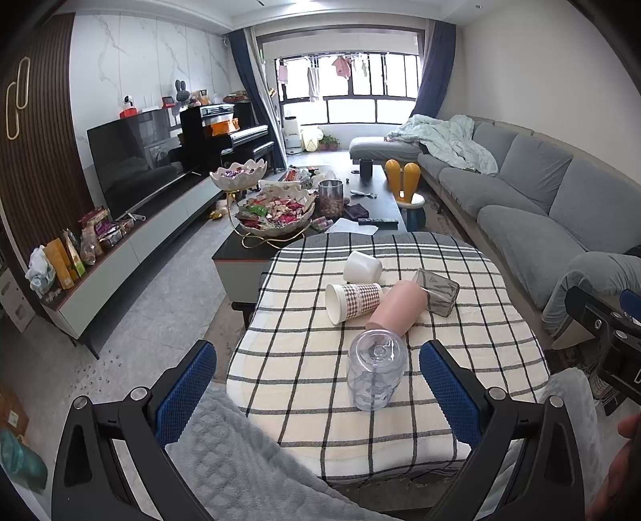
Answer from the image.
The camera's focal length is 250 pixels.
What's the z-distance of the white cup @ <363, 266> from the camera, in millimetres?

In camera coordinates, the white cup @ <363, 266> has a depth of 488 millimetres.

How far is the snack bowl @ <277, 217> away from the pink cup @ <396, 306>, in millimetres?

In the real scene, the snack bowl @ <277, 217> and the pink cup @ <396, 306> are separated by 563 millimetres, point to point.

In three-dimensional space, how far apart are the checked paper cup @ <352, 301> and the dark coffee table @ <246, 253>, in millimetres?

The segment joining the checked paper cup @ <352, 301> and the dark coffee table @ <246, 253> has a length of 529 millimetres.

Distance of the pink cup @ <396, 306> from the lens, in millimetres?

The range from the camera to the pink cup @ <396, 306> is 387 millimetres.

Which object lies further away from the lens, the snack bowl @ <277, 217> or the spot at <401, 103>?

Looking at the snack bowl @ <277, 217> and the spot at <401, 103>, the one further back is the spot at <401, 103>.

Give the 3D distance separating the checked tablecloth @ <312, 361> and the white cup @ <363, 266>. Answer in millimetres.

The direct distance between the checked tablecloth @ <312, 361> and the white cup @ <363, 266> works out to 213 millimetres.

